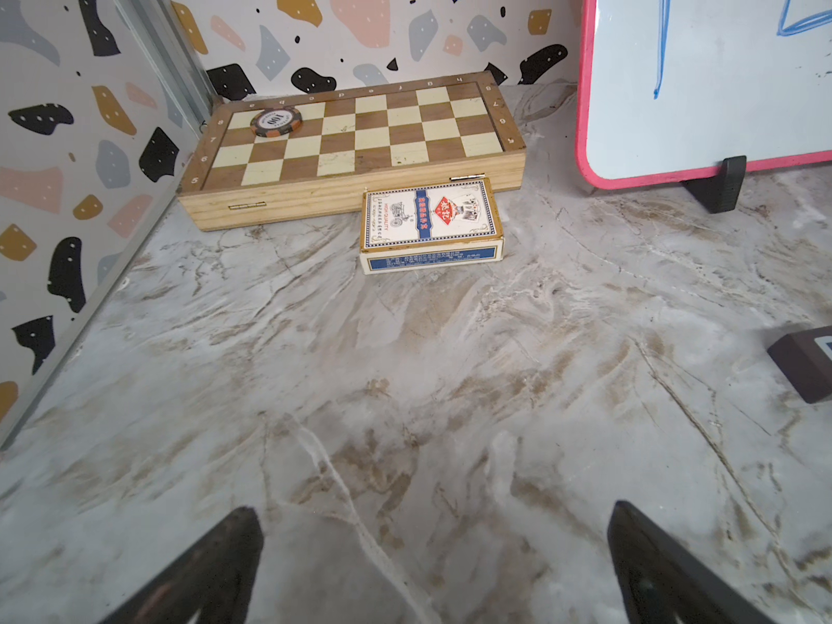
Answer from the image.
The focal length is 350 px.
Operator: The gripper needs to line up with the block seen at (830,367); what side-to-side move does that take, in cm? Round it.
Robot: 18 cm to the right or so.
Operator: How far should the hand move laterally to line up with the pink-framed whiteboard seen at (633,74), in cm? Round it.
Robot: Maybe 11 cm to the right.
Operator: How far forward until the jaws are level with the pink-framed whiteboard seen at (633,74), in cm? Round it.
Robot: 18 cm ahead.
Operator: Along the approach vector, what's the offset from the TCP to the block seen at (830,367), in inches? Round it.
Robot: 3 in.
